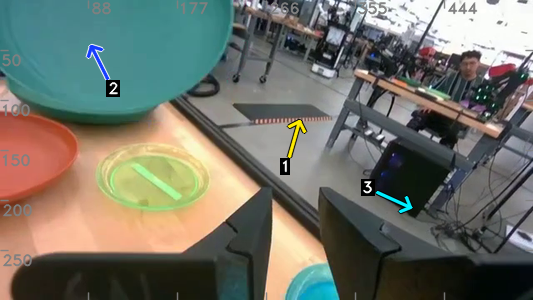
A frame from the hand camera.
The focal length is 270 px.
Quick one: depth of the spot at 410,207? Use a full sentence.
The spot at 410,207 sits 217 cm from the camera.

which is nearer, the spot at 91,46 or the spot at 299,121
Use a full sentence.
In the depth comparison of the spot at 91,46 and the spot at 299,121, the closer one is the spot at 91,46.

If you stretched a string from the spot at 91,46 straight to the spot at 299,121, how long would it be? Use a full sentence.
The spot at 91,46 and the spot at 299,121 sit about 295 cm from each other.

